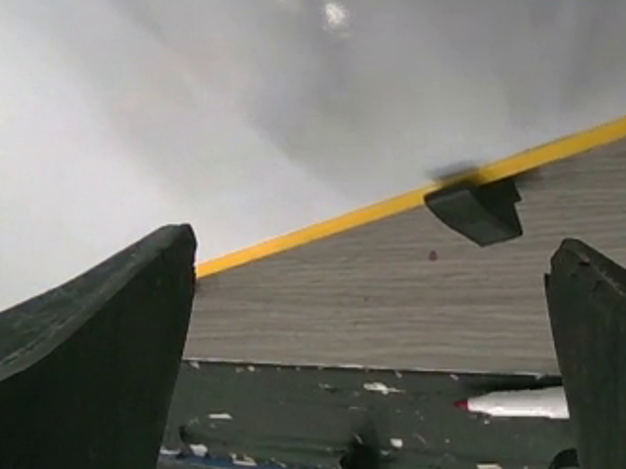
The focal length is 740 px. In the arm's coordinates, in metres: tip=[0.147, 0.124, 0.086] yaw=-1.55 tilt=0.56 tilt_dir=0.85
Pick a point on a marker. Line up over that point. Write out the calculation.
Marker: at (515, 404)
Where the gripper would land: (439, 161)
Offset right in the image ≈ 0.021 m
Offset up in the image ≈ -0.105 m
Image right, in the arm's axes = (cos(yaw), sin(yaw)) = (cos(-1.55), sin(-1.55)) = (0.021, -1.000)
Image up, in the arm's axes = (-sin(yaw), cos(yaw)) = (1.000, 0.021)
Move = offset right · image right + offset up · image up = 0.021 · (0.021, -1.000) + (-0.105) · (1.000, 0.021) = (-0.105, -0.023) m
Goal = tip + move = (0.147, 0.124) + (-0.105, -0.023) = (0.042, 0.101) m
Length of the move = √((-0.105)² + (-0.023)²) = 0.107 m
Lined up already (within 0.02 m)? 0.107 ≥ 0.02, so no
